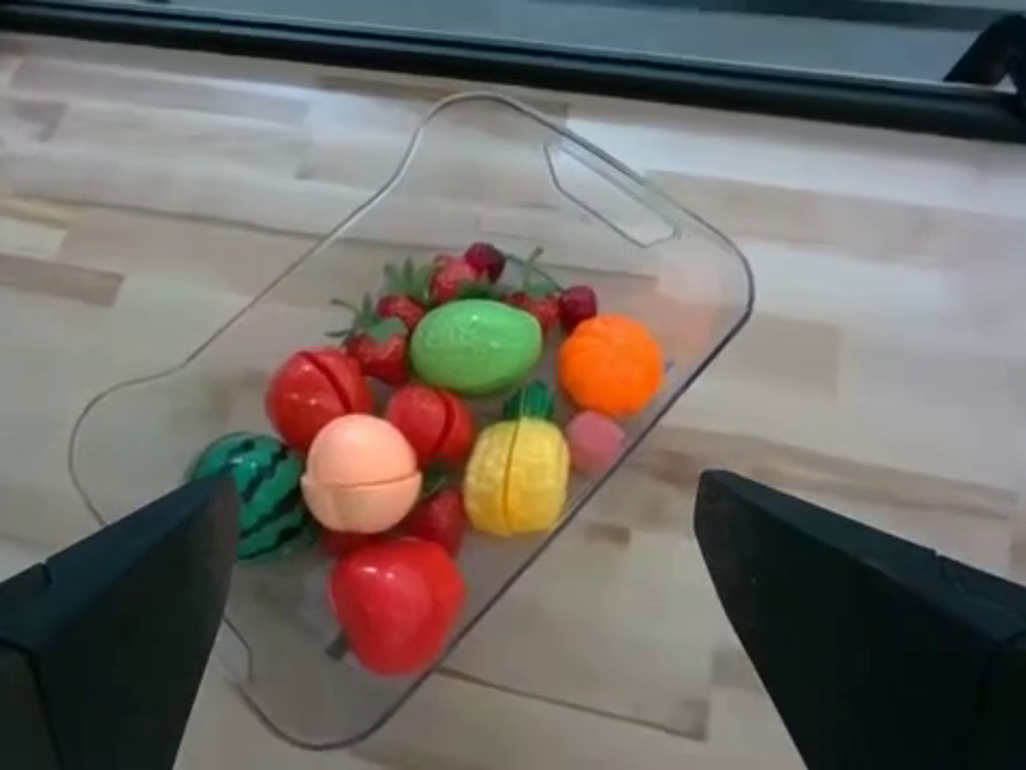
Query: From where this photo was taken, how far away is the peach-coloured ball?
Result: approximately 29.2 centimetres
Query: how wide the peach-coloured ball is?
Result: approximately 5.1 centimetres
